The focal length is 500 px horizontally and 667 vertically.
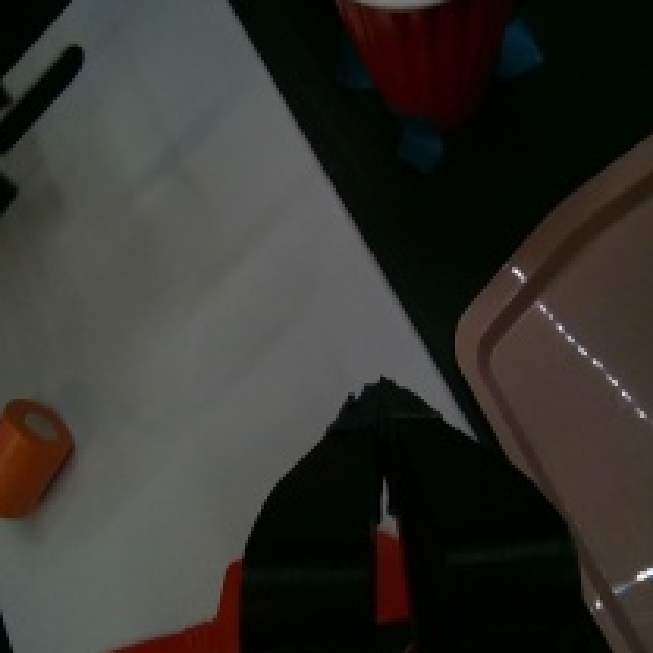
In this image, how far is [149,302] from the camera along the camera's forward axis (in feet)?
1.047

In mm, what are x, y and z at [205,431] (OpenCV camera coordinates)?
(-70, 46, 291)

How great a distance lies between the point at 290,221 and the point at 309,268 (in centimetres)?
2.7

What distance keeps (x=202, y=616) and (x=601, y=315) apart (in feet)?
0.800

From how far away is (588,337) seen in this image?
0.240 meters

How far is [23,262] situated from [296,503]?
359 mm

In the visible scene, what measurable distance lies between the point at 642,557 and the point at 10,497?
339 millimetres

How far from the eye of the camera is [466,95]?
0.806 ft

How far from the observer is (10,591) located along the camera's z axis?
12.36 inches

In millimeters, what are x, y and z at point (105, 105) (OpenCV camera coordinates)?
(-156, -117, 360)

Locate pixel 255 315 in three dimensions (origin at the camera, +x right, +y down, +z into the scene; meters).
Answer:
(-0.041, -0.005, 0.296)

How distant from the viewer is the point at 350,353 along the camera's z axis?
274 mm

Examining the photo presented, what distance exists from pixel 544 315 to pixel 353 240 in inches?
4.30

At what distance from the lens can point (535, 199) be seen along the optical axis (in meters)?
0.260

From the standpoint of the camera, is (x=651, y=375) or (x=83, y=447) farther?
(x=83, y=447)

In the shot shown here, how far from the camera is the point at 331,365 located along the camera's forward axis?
27.5 centimetres

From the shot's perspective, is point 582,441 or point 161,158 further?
point 161,158

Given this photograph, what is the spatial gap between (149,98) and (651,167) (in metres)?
0.311

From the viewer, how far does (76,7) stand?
0.385 metres

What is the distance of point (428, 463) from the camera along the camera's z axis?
7.2cm

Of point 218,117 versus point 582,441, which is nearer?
point 582,441
